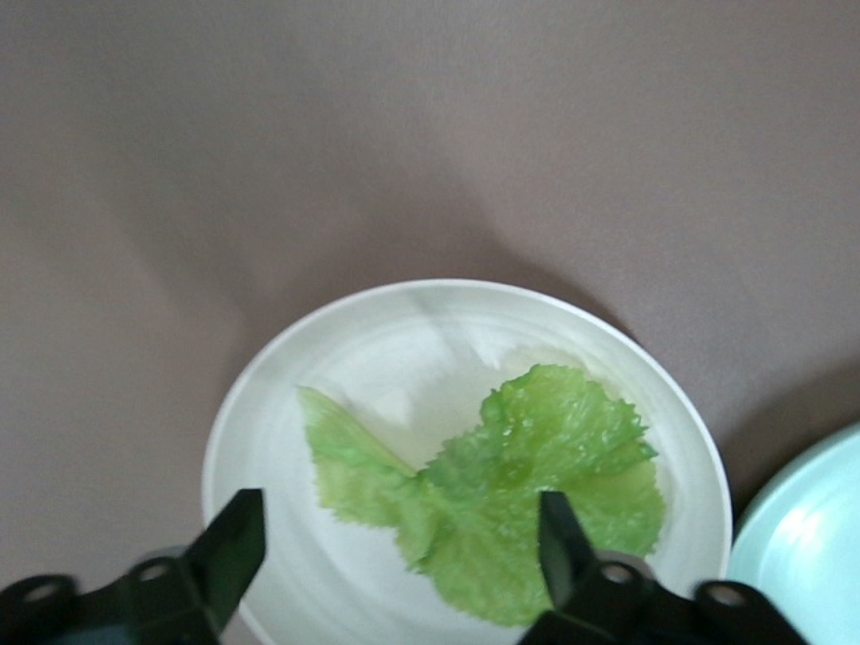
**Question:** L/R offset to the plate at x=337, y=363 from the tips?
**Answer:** Left 0.032 m.

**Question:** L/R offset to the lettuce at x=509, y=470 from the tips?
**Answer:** Right 0.043 m.

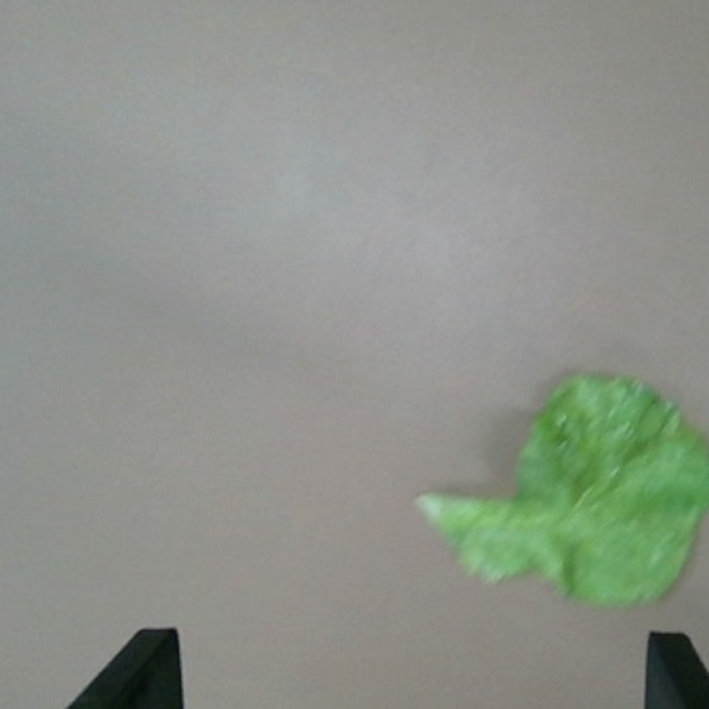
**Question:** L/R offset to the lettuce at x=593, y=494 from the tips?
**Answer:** Right 0.084 m.

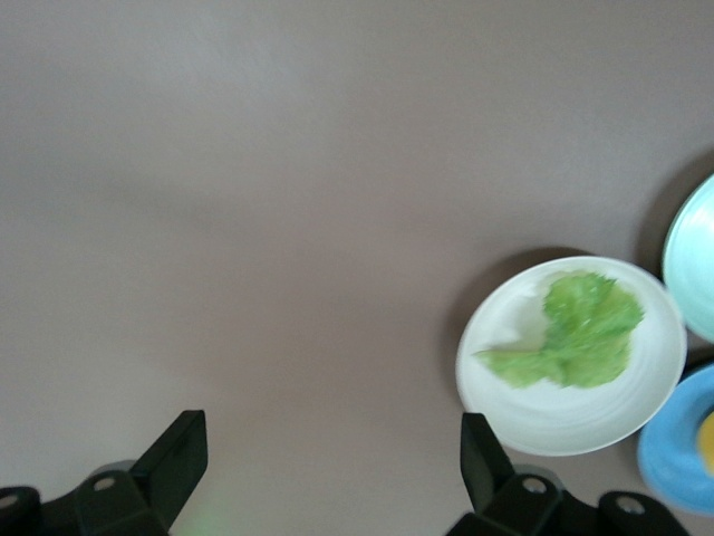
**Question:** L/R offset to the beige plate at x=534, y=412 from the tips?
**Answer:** Right 0.204 m.

